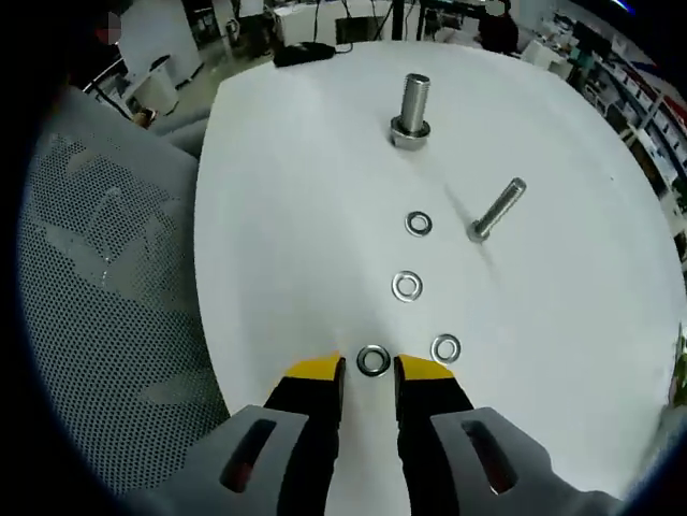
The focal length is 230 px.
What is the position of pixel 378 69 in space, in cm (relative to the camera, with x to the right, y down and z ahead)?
(2.6, -27.6, 24.9)

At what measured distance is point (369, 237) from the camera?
0.483ft

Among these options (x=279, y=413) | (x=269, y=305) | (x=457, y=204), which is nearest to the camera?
(x=279, y=413)

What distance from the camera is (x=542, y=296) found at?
0.13m

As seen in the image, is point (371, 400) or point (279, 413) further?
point (371, 400)

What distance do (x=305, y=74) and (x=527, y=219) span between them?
34.1 cm

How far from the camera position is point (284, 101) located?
0.22 metres

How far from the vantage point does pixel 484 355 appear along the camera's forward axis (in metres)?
0.12

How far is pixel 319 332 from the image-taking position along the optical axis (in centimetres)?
12.6

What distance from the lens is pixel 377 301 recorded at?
132 mm

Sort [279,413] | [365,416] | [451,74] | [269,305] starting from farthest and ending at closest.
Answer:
[451,74] → [269,305] → [365,416] → [279,413]

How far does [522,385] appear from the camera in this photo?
0.11 m

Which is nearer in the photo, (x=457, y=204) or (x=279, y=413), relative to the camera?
(x=279, y=413)

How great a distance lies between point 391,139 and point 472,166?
7.7 cm

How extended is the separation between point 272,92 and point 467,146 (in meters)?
0.26

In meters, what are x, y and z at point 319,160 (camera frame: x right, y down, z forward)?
(-0.034, -0.080, 0.174)

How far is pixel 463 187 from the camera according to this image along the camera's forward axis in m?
0.16

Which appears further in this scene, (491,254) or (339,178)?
(339,178)

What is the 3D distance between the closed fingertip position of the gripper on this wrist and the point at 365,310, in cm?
2.6

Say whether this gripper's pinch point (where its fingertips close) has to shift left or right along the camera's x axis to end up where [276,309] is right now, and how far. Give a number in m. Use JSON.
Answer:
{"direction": "left", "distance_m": 0.063}

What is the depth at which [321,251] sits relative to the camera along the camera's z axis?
0.14 metres

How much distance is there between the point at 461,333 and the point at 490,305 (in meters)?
0.03

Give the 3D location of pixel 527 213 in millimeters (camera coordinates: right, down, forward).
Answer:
(144, -38, 154)

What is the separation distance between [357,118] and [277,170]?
0.10 m

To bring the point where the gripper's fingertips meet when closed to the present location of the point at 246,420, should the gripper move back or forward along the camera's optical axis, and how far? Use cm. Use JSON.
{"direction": "back", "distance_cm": 7.4}

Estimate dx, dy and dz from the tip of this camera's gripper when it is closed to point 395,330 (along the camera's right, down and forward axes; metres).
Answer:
(0.009, -0.013, -0.002)

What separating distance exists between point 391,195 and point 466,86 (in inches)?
10.15
